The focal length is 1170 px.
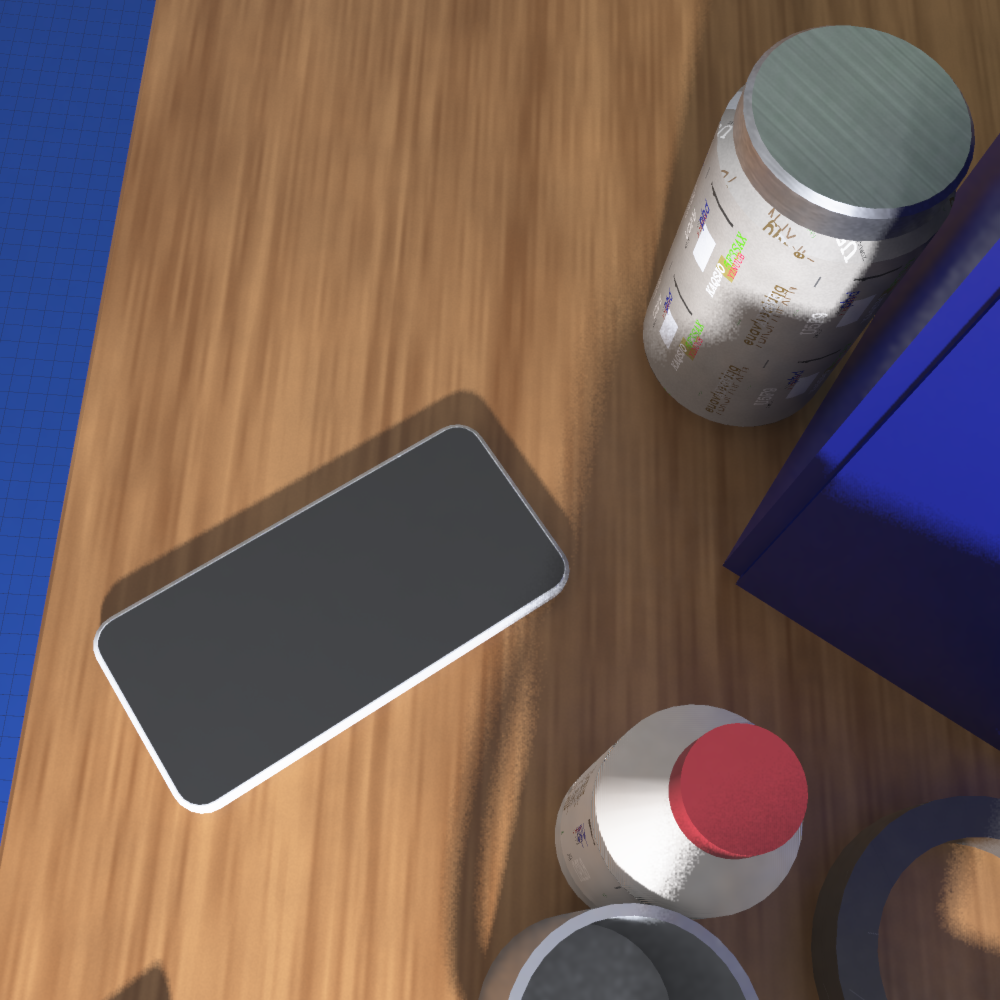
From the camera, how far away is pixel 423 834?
0.391 m

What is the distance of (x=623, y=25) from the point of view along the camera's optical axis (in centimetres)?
52.1

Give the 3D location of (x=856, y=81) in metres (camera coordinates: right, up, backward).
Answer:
(0.104, 0.122, -0.340)

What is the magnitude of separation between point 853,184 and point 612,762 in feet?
0.567

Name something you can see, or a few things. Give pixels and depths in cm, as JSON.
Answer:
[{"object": "phone", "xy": [327, 616], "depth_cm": 40.6}]

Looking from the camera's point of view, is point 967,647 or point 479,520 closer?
point 967,647

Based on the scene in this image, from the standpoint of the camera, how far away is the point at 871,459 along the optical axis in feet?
1.034

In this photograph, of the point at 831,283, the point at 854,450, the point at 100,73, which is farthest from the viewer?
the point at 100,73

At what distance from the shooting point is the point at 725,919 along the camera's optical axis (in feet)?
1.275

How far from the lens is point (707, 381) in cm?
42.5

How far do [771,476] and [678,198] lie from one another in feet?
0.421

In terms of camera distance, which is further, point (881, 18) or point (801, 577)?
point (881, 18)

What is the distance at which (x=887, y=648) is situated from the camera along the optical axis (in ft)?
1.319

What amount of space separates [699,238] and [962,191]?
12.1cm

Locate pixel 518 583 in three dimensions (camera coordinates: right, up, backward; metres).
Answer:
(0.007, -0.030, -0.416)

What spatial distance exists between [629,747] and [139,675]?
178 mm

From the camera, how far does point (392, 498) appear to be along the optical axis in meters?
0.423

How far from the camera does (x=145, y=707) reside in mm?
390
